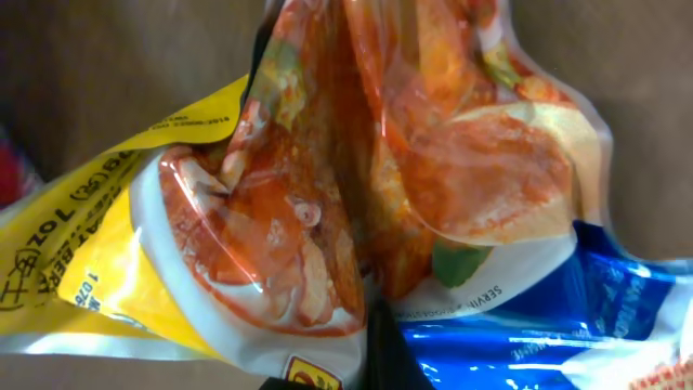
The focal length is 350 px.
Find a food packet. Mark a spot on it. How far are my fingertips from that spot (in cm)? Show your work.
Where the fingertips would meet: at (342, 323), depth ≈ 9.5 cm
Food packet: at (401, 183), depth ≈ 8.7 cm
Forward = object depth - fingertip depth = 8.7 - 9.5 = -0.8 cm
Right of the fingertips ≈ 1.5 cm
Down from the fingertips ≈ -3.7 cm
Distance = sqrt(forward^2 + right^2 + down^2) = sqrt((-0.8)^2 + 1.5^2 + (-3.7)^2) = 4.1 cm
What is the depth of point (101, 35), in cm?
9.6
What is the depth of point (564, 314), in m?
0.092
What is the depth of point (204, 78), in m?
0.096
